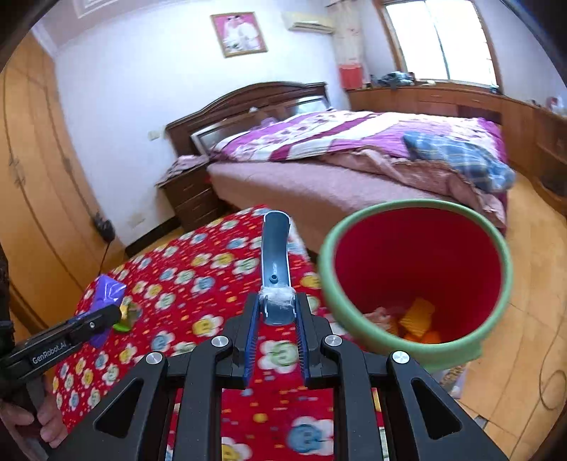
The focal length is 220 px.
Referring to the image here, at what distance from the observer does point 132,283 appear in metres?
0.379

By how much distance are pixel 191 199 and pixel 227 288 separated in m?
1.642

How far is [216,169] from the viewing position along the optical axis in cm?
159.5

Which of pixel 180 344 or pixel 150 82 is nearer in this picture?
pixel 180 344

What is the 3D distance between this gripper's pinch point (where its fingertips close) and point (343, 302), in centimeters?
8.9

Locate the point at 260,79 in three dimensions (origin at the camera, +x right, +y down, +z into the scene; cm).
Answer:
(-20.8, -182.2, 195.1)

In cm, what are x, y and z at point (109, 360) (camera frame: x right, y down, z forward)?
(-26.0, 18.1, 22.4)

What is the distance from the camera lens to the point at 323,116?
1.944 metres

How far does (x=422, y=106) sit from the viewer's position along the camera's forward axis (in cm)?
186.9

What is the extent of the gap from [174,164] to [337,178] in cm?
161.3

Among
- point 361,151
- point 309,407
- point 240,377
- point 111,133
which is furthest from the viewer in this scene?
point 111,133

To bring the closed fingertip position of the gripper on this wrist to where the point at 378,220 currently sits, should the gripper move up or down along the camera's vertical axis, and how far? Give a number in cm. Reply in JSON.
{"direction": "up", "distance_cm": 6.9}

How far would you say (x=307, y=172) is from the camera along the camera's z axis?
90.7cm

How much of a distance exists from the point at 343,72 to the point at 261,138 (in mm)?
2119

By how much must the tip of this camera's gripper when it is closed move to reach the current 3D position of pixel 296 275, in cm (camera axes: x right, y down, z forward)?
(2.0, 0.4, 14.0)

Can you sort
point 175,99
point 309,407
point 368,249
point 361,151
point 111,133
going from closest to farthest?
point 309,407 → point 368,249 → point 361,151 → point 111,133 → point 175,99

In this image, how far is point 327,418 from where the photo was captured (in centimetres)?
12.6

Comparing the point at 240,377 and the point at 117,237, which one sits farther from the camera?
the point at 117,237

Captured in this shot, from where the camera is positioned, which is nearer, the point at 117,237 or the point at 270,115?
the point at 117,237

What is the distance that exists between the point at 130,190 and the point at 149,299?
1.863 m

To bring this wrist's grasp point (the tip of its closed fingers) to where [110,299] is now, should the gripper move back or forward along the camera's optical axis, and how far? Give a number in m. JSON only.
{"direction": "forward", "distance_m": 0.031}

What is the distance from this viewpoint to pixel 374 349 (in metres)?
0.163

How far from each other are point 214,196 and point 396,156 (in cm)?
154.6

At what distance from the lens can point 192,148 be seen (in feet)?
6.064

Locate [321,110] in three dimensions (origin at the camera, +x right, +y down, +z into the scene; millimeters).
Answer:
(550, -1701, 2419)

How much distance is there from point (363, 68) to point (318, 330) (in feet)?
11.887

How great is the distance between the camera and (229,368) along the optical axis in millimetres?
66
